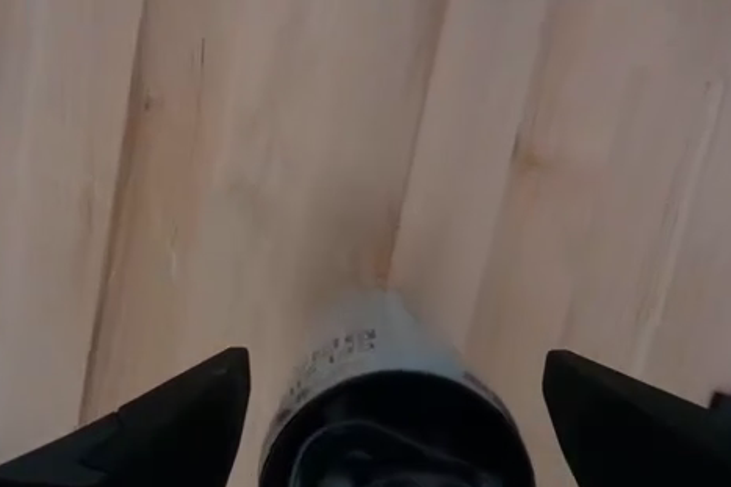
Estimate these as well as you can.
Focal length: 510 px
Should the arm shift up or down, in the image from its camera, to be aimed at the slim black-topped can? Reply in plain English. Shift down, then it points at the slim black-topped can.
